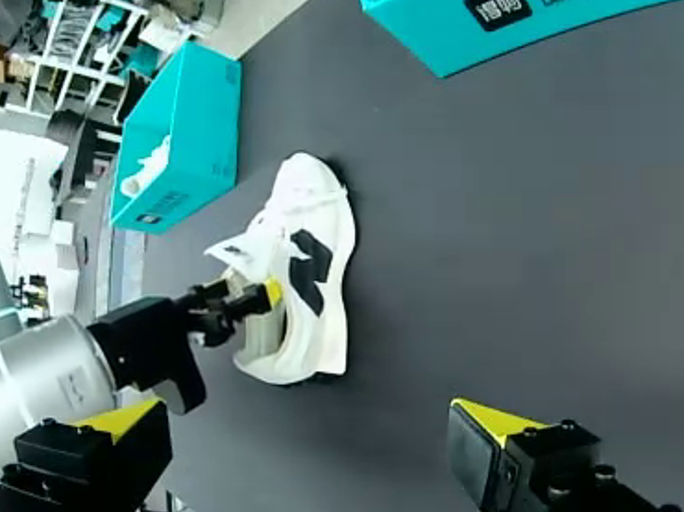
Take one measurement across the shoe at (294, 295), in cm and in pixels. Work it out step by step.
Real size ≈ 22.0 cm
Edge pixels: (270, 195), (314, 374)
Size in pixels = √((314 - 270)² + (374 - 195)²) = 184 px
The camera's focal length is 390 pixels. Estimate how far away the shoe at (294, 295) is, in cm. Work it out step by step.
Distance from the camera = focal length × real size / size in pixels = 390 × 22.0 / 184 = 46.6 cm
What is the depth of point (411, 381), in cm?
38.4
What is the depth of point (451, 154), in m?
0.378
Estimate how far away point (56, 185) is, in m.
3.915
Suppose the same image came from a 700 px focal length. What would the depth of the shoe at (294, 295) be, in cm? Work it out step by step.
Distance from the camera = focal length × real size / size in pixels = 700 × 22.0 / 184 = 83.7 cm
